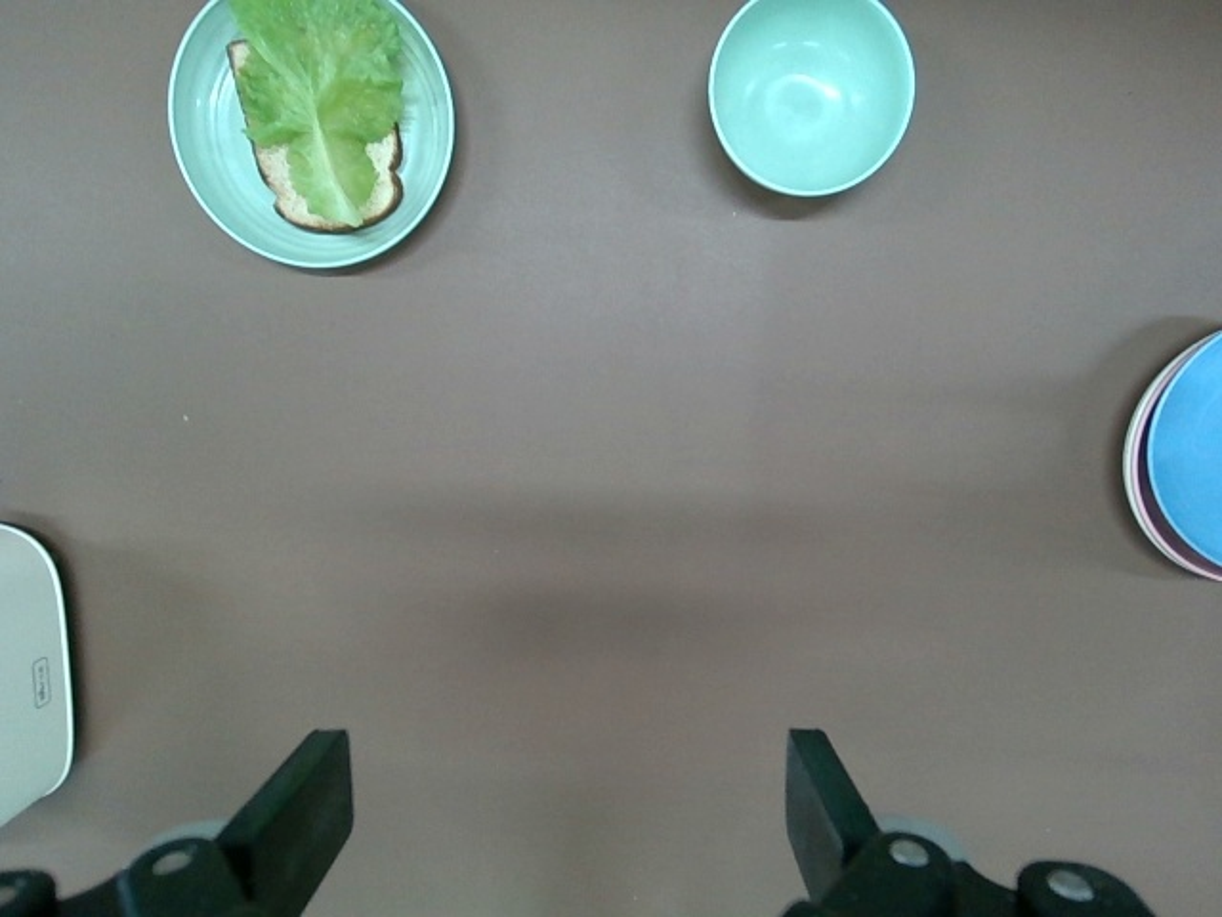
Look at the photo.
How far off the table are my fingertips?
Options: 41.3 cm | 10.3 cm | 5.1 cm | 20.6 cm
41.3 cm

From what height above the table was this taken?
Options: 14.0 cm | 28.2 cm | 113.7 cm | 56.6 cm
56.6 cm

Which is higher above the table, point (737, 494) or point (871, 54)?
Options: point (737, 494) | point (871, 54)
point (871, 54)

